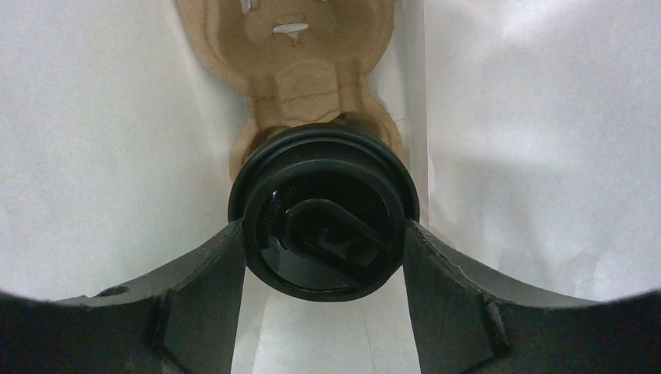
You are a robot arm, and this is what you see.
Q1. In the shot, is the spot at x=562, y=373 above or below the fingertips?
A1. In the shot, the spot at x=562, y=373 is below the fingertips.

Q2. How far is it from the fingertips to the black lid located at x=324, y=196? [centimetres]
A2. roughly 1.6 centimetres

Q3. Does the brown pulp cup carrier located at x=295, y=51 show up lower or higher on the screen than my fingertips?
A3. The brown pulp cup carrier located at x=295, y=51 is higher in the camera image.

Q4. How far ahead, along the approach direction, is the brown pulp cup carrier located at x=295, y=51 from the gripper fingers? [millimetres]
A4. Looks like 95 millimetres.

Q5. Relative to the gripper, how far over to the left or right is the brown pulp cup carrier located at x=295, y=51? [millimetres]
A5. Maybe 17 millimetres left.

